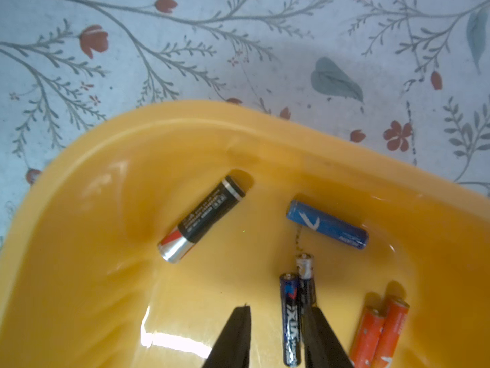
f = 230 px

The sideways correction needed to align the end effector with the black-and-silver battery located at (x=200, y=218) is 0.04 metres left.
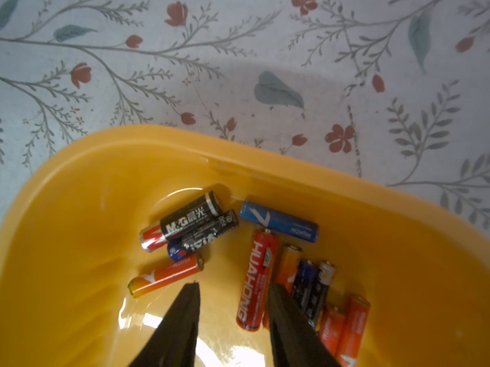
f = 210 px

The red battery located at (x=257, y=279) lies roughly 0.02 metres from the fingertips.
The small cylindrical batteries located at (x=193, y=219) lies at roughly 0.11 metres from the camera.
